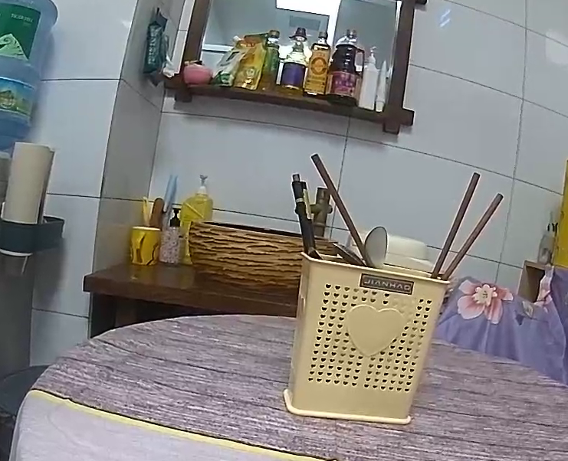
Input: Is it the spot at (180,309) or the spot at (543,134) that's farther from the camera? Use a full sentence.
Output: Checking the spot at (180,309) against the spot at (543,134), the farther from the camera turns out to be the spot at (543,134).
Input: Determine the distance from the spot at (543,134) to the spot at (271,28). Give it in feet. Use a full sentence.
Output: The vector from the spot at (543,134) to the spot at (271,28) has a length of 3.2 feet.
Input: Where along the depth axis is the spot at (505,269), counting from the camera? Give it in feet. Use a full sentence.
Output: The spot at (505,269) is at a depth of 4.9 feet.
Input: Camera-to-spot at (271,28) range? Give it in feet. Use a full sentence.
Output: From the lens, the spot at (271,28) is about 4.8 feet away.
